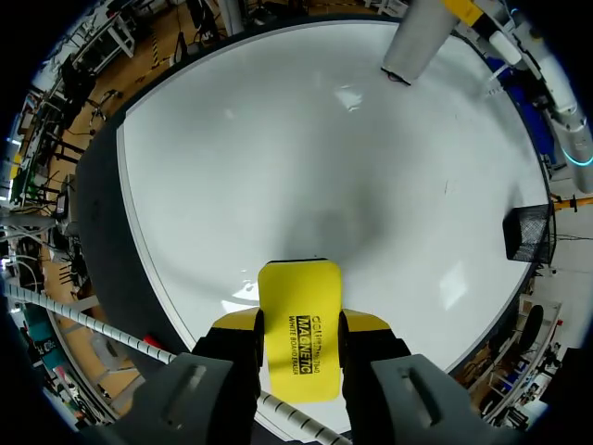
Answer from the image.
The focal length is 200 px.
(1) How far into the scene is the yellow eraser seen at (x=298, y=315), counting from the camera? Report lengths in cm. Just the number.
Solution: 10.6
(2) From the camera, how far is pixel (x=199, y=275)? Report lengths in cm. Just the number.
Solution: 16.8
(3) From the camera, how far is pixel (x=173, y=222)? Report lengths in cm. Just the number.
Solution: 16.8
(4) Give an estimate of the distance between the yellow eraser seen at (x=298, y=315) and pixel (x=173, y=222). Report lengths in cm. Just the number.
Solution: 15.3
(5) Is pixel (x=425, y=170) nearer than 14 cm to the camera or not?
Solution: no
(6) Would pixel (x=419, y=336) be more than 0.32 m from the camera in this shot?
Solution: no
